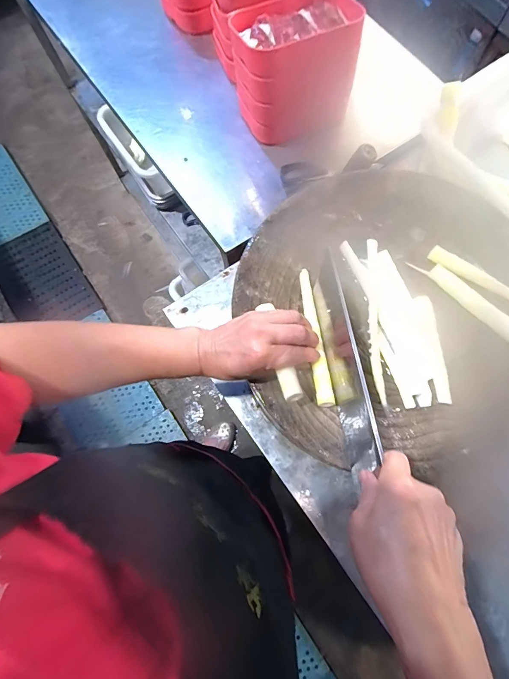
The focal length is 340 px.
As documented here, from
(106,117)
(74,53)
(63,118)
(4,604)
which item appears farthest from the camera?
(63,118)

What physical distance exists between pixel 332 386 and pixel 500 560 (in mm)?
338

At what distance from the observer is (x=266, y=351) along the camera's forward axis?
0.336 meters

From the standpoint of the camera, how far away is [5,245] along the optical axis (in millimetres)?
1531

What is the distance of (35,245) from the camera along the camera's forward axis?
60.59 inches

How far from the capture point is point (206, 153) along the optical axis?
24.70 inches

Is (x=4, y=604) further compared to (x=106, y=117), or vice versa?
(x=106, y=117)

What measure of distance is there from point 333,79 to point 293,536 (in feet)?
3.973

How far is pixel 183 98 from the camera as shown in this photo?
666mm

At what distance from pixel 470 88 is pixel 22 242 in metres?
1.656

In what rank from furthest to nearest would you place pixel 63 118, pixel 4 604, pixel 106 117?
pixel 63 118
pixel 106 117
pixel 4 604

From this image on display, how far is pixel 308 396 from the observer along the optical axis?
15.38 inches

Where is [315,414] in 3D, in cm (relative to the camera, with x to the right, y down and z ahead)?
(7.0, 8.5, 37.9)

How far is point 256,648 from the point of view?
0.759ft

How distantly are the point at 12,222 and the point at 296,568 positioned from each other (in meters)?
1.768

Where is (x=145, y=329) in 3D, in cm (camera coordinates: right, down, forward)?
(-10.9, -0.9, 36.4)

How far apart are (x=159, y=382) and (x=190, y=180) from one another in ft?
2.870

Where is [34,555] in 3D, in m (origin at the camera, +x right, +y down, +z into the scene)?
(-0.113, 0.113, 0.187)

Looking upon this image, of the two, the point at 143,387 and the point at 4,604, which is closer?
the point at 4,604

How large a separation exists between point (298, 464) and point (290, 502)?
78.8 centimetres

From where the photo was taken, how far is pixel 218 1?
583 mm

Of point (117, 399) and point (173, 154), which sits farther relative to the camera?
point (117, 399)

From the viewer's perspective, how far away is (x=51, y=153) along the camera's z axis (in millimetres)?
1692
